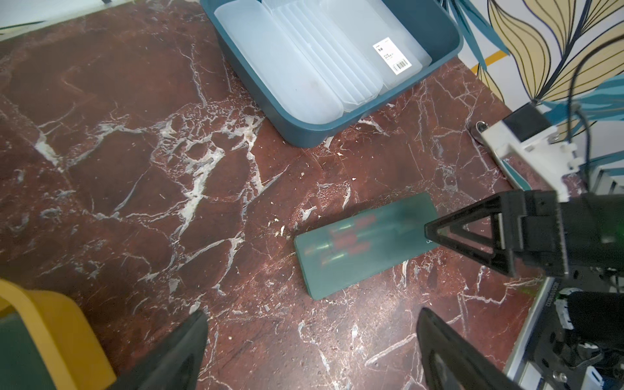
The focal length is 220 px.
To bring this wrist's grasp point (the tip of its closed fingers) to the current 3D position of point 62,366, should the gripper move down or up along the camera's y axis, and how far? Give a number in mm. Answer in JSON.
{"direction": "down", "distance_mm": 57}

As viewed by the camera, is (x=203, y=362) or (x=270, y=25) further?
(x=270, y=25)

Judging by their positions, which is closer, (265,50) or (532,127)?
(532,127)

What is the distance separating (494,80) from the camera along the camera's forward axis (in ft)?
1.591

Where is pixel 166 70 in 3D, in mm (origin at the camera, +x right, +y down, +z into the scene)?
(-203, -162, 306)

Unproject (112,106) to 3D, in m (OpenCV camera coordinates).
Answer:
(-0.251, -0.103, 0.274)

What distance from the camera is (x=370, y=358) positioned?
25.0 centimetres

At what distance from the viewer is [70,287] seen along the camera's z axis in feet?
0.701

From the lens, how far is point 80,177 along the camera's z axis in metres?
0.243

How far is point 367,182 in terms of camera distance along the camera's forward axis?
32.0cm

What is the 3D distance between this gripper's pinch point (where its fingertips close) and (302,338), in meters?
0.179

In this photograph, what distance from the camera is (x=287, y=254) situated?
0.267 metres

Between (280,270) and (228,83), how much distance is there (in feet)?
0.850

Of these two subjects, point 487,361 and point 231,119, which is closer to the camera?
point 487,361

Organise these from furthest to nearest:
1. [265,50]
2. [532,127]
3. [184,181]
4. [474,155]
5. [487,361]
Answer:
[474,155] > [265,50] > [184,181] > [532,127] > [487,361]

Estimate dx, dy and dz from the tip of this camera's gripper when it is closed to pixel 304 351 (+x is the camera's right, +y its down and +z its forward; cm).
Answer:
(-0.8, 11.1, 14.4)

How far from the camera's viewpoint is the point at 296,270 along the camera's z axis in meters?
0.263

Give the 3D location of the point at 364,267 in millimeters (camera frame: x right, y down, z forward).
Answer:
(63, 82, 259)

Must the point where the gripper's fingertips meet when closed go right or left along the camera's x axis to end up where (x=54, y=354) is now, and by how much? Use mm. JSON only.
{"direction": "left", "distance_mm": 172}

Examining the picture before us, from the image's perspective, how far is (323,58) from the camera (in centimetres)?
30.5

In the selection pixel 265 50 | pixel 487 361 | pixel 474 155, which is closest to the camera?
pixel 487 361

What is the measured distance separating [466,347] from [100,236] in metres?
0.317

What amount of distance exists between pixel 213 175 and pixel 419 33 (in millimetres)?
426

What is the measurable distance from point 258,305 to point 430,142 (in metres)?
0.349

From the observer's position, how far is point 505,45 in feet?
1.442

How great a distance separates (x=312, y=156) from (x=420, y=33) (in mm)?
308

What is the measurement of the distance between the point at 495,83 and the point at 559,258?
47.3 cm
